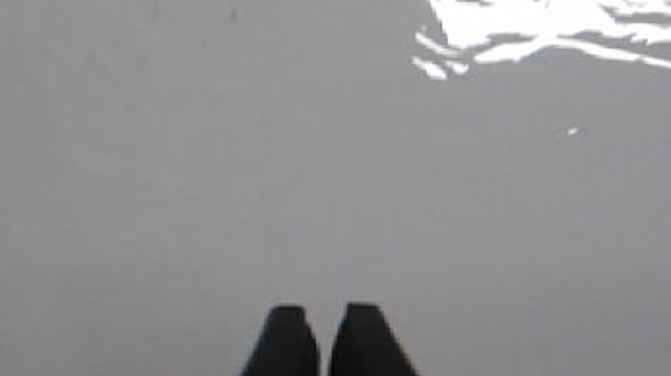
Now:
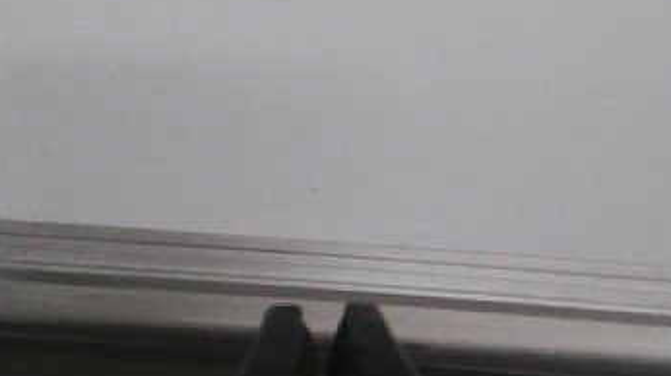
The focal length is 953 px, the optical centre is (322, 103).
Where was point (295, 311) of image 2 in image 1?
on the gripper
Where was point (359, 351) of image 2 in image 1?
on the gripper
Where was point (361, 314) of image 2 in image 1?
on the gripper
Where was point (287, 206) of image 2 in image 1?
out of view
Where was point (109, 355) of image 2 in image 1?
out of view
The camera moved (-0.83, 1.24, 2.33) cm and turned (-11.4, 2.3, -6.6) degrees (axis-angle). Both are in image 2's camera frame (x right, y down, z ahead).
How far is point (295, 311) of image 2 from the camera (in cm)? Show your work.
Same point in image 1: it moves with the camera, so can't triangulate
Depth by eye ~ 11.1 cm
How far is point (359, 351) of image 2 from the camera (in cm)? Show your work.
Same point in image 1: it moves with the camera, so can't triangulate
Depth by eye ~ 9.9 cm
